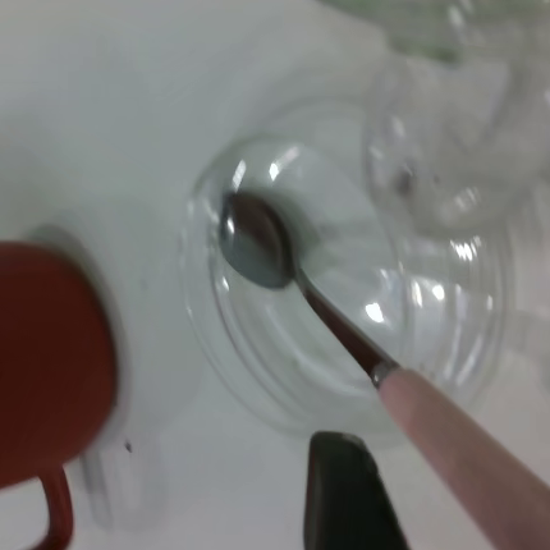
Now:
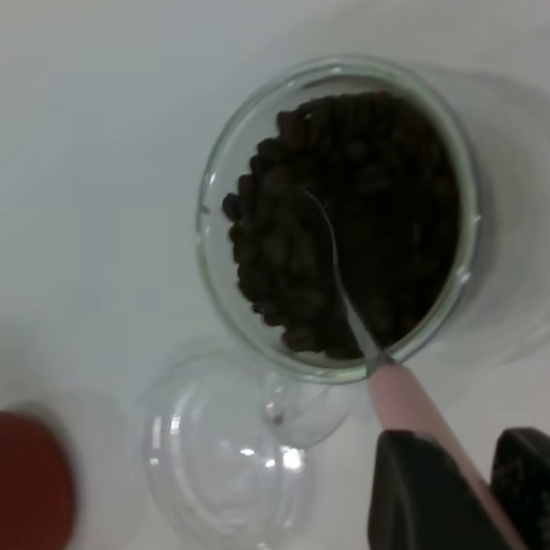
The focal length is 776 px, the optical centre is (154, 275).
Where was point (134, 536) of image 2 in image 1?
[206, 398]
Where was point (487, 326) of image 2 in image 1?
out of view
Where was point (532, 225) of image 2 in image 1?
out of view
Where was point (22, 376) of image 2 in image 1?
[34, 193]
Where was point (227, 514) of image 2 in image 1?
[345, 360]
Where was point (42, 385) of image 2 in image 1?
[61, 201]
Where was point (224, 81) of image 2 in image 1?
out of view
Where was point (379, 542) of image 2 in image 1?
on the gripper
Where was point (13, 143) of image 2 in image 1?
out of view
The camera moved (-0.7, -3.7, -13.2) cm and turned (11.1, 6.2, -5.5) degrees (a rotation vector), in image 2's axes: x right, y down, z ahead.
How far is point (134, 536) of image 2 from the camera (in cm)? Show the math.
Same point in image 1: (206, 398)
Lens distortion: small
Corrected for the turn = (206, 398) rotated by (-11.1, -6.2, 5.5) degrees = (102, 559)
Parallax in x = 102 − 134 = -32 px
Pixels from centre = 102 − 154 = -52 px
Depth = (focal length × move right − pixels from centre × move ahead) ÷ parallax = (776 × (-0.7) − (-52) × (-13.2)) ÷ (-32) = (-543.2 − 686.4) ÷ (-32) = -1229.6 ÷ (-32) = 38.4 cm
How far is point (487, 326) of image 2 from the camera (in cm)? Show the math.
Same point in image 1: out of view, so can't triangulate
Depth ≈ 25.9 cm
